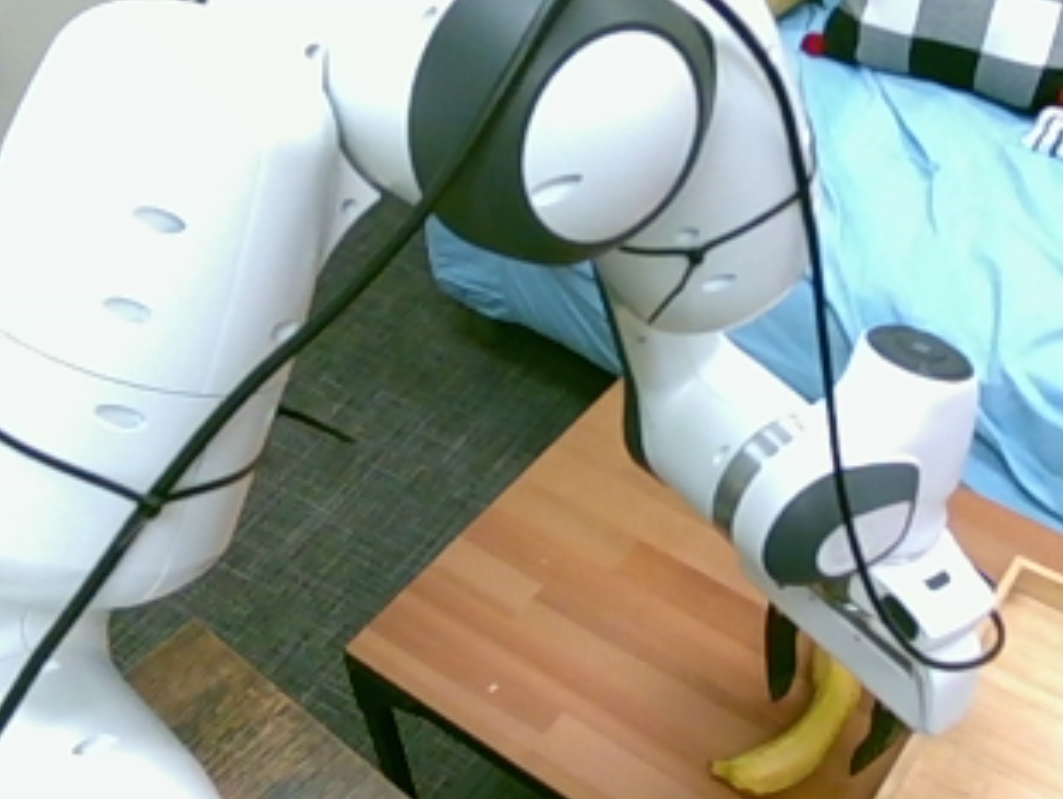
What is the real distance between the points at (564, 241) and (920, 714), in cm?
54.7
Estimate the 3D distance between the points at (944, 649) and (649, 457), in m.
0.225
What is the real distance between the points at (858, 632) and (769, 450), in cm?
20.3
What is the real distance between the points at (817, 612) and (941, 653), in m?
0.113
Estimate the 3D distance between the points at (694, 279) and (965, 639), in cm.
38.7
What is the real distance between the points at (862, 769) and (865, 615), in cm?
13.5
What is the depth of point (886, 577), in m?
0.865
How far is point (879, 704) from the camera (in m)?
0.944
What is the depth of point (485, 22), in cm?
42.6
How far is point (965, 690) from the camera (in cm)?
89.1
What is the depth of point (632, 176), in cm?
44.7
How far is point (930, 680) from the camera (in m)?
0.871
